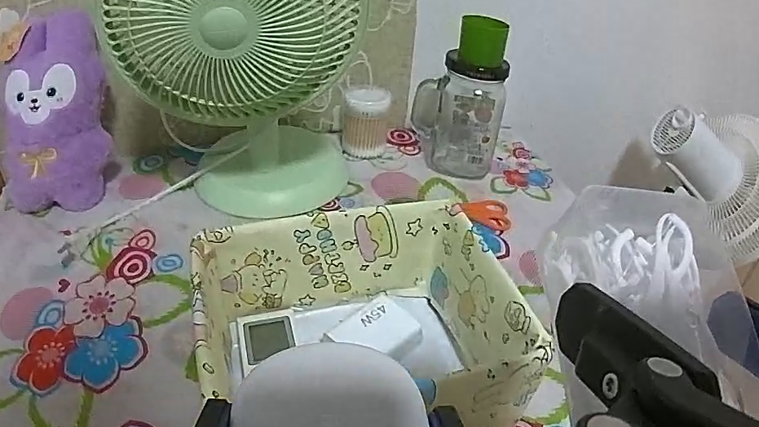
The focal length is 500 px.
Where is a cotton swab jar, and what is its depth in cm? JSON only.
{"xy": [366, 121], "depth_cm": 56.4}
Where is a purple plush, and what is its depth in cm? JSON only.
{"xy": [50, 114], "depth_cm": 44.9}
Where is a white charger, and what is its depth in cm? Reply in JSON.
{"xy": [377, 328], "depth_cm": 35.6}
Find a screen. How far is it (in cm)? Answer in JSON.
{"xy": [267, 337], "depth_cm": 36.0}
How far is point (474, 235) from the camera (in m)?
0.340
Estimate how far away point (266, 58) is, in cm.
35.2
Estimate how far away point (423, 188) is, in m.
0.552
